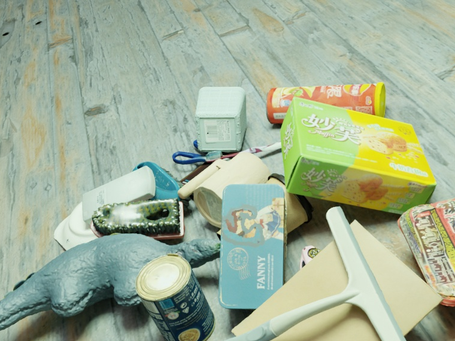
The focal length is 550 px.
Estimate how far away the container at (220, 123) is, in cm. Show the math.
Opposite edges: (220, 86), (220, 151)
Physical size parallel to the image plane ≈ 11.9 cm
Apparent size = 151 − 86 = 65 px
Depth = focal length × physical size / apparent size = 550 × 11.9 / 65 = 100.7 cm
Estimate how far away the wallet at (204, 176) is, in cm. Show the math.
Opposite edges: (179, 197), (223, 158)
Physical size parallel to the image plane ≈ 10.4 cm
Apparent size = √((223 − 179)² + (197 − 158)²) = 59 px
Depth = focal length × physical size / apparent size = 550 × 10.4 / 59 = 96.9 cm
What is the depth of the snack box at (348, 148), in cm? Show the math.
Opposite edges: (280, 142), (435, 178)
Physical size parallel to the image plane ≈ 23.9 cm
Apparent size = √((435 − 280)² + (178 − 142)²) = 159 px
Depth = focal length × physical size / apparent size = 550 × 23.9 / 159 = 82.7 cm
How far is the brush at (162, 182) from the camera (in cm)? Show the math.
Opposite edges: (137, 165), (177, 199)
Physical size parallel to the image plane ≈ 9.0 cm
Apparent size = √((177 − 137)² + (199 − 165)²) = 52 px
Depth = focal length × physical size / apparent size = 550 × 9.0 / 52 = 95.2 cm
